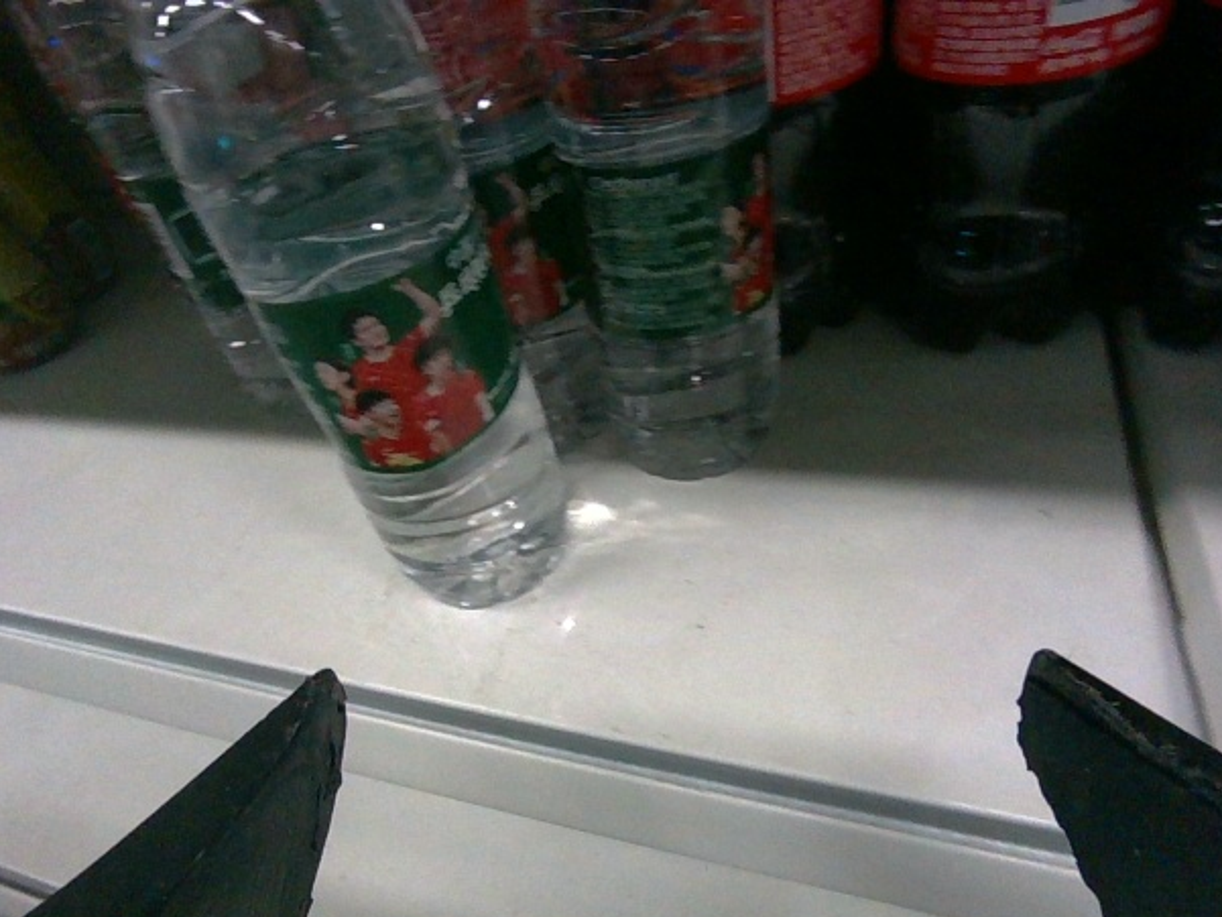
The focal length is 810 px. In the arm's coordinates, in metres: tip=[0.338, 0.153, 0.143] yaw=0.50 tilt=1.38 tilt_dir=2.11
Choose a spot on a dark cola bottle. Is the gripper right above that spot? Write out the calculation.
Dark cola bottle: at (1015, 86)
Spot straight below the gripper: below the image
Error right in the image ≈ 0.113 m
Error up in the image ≈ 0.203 m
Image right, in the arm's axes = (cos(yaw), sin(yaw)) = (cos(0.50), sin(0.50)) = (0.878, 0.479)
Image up, in the arm's axes = (-sin(yaw), cos(yaw)) = (-0.479, 0.878)
Move = error right × image right + error up × image up = 0.113 × (0.878, 0.479) + 0.203 × (-0.479, 0.878) = (0.002, 0.232) m
Goal = tip + move = (0.338, 0.153) + (0.002, 0.232) = (0.340, 0.385) m
Distance to move = √(0.002² + 0.232²) = 0.232 m
Lined up (within 0.02 m)? 0.232 ≥ 0.02, so no
